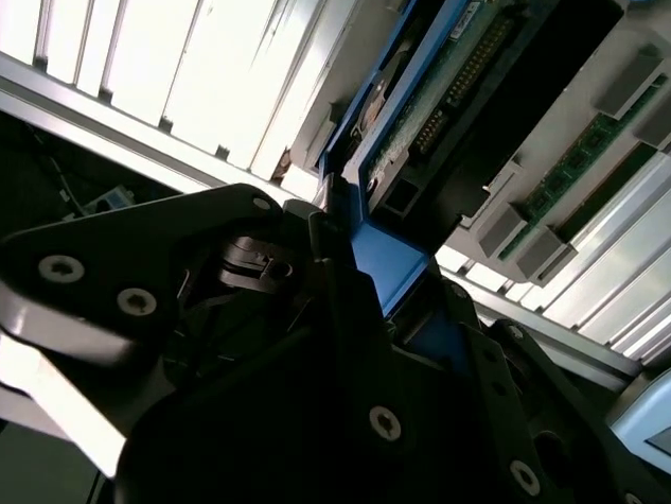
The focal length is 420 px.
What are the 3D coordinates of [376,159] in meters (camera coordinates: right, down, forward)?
(0.015, -0.033, 0.150)

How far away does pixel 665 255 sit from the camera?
1.043 feet

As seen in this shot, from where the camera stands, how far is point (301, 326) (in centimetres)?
8.9

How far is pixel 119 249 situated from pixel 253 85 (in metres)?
0.21

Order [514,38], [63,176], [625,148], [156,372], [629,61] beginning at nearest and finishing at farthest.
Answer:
[156,372] → [514,38] → [629,61] → [625,148] → [63,176]

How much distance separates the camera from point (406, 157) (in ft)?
0.39

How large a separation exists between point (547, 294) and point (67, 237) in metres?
0.34

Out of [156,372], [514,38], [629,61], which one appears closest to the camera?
[156,372]

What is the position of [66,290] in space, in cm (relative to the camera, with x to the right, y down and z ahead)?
(-4.2, 0.6, 6.5)

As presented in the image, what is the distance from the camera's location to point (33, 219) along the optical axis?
123.1 centimetres

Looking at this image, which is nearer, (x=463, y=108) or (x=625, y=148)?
(x=463, y=108)

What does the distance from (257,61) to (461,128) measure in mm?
185

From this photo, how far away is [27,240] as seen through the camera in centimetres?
6.9

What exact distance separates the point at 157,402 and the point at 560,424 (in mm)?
88

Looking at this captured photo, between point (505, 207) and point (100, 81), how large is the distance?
27.6 cm

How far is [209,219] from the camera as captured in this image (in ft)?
0.32

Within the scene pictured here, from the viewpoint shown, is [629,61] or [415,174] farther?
[629,61]

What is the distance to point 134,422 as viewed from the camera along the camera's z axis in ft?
0.20

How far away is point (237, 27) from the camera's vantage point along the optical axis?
242mm

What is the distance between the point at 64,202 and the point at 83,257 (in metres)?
1.37

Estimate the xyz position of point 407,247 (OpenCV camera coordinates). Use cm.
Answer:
(2.1, -0.1, 12.1)

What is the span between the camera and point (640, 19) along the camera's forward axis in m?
0.23
